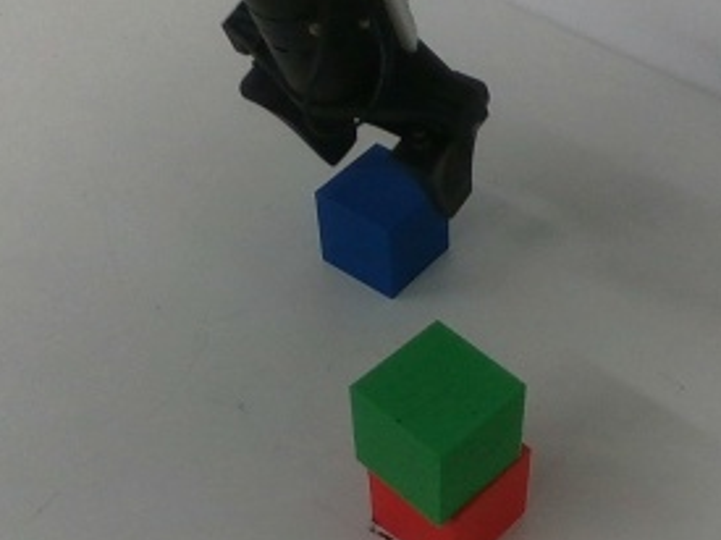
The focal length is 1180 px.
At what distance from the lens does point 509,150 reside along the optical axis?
27.15 inches

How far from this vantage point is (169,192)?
0.674m

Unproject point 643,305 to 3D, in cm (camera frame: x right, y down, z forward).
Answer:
(14.3, 1.8, 59.6)

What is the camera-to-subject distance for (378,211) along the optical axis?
58.3 cm

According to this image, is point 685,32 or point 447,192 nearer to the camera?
point 447,192

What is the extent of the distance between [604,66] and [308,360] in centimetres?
29.3

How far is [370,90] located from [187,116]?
227 millimetres

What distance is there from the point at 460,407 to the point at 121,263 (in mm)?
270

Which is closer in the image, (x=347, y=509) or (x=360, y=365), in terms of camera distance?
(x=347, y=509)

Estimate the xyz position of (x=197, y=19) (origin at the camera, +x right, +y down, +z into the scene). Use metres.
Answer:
(-0.107, -0.164, 0.796)

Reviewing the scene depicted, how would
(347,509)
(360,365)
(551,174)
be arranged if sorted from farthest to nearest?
(551,174)
(360,365)
(347,509)

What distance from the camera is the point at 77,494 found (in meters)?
0.527

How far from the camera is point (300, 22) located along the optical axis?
452 millimetres

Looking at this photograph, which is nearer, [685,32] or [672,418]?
[672,418]

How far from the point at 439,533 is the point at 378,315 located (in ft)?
0.533

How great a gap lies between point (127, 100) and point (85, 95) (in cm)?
2.8

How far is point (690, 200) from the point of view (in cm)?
65.1

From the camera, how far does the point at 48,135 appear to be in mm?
717

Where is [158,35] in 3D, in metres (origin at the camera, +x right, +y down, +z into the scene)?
(-0.131, -0.152, 0.784)

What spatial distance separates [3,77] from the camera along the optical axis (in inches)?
30.03

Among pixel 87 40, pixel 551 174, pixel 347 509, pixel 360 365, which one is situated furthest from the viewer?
pixel 87 40

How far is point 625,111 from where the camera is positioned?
0.710 meters

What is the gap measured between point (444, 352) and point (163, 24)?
1.406 ft
